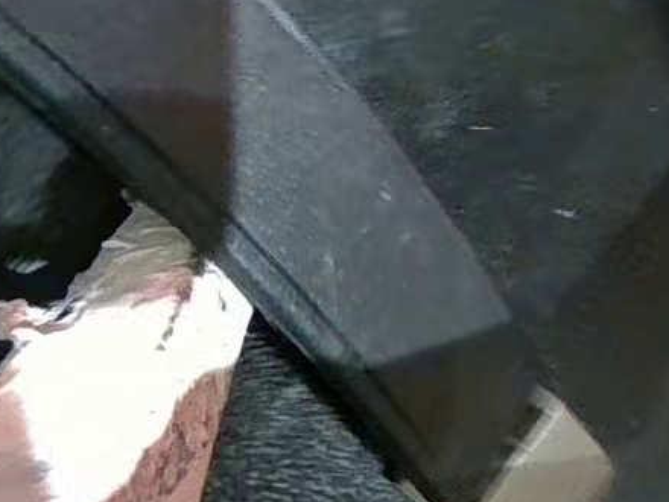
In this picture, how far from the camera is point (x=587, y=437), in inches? About 6.7 in.
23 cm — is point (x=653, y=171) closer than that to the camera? Yep.
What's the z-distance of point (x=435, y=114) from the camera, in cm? Estimated at 15.0 cm.
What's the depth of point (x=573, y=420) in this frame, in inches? Close to 6.6 in.
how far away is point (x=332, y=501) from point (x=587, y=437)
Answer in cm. The distance is about 4.8 cm.
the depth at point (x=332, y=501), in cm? Its depth is about 15.4 cm.
